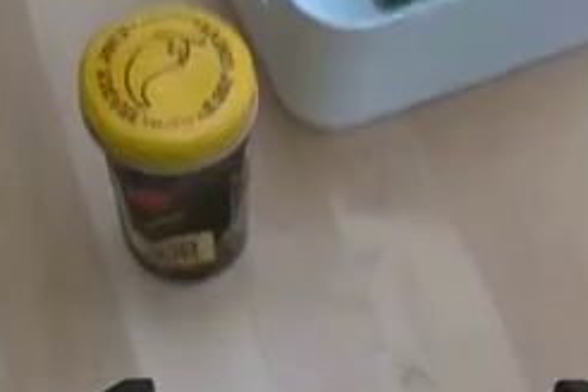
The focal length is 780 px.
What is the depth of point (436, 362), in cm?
30.0
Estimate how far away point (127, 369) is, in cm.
29.0
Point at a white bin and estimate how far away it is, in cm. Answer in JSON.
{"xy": [359, 58], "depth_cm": 27.3}
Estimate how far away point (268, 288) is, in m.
0.305
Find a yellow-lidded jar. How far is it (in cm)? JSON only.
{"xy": [168, 68], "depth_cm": 20.9}
